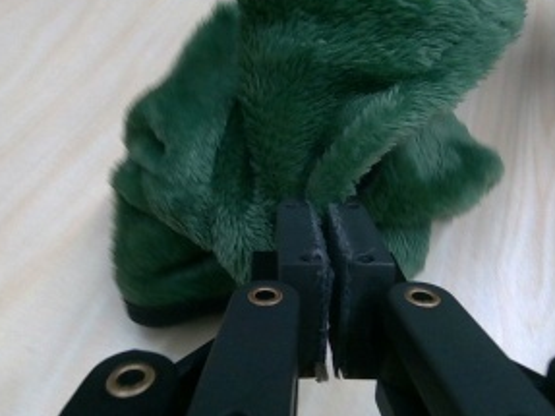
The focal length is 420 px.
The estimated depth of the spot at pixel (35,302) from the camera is 16 centimetres.
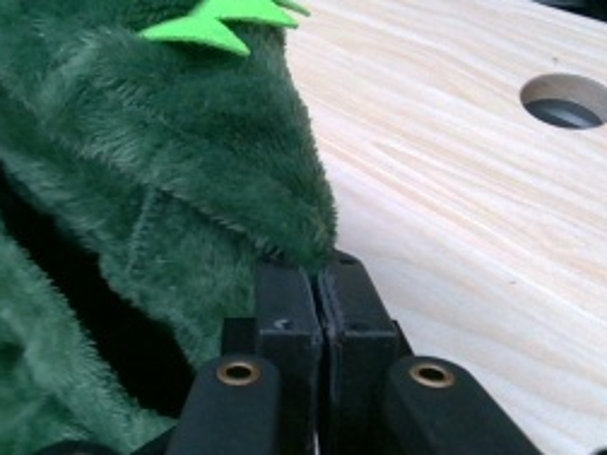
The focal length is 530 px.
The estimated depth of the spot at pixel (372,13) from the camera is 38 centimetres.
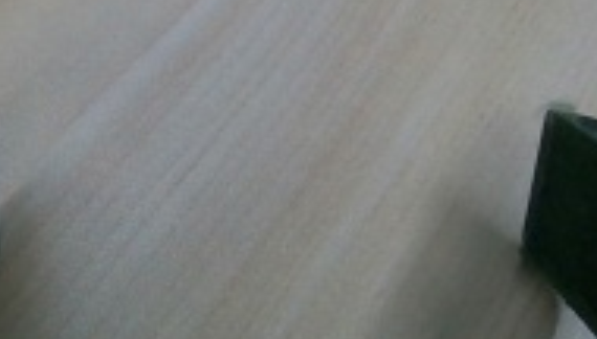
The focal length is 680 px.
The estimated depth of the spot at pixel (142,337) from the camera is 10 centimetres.
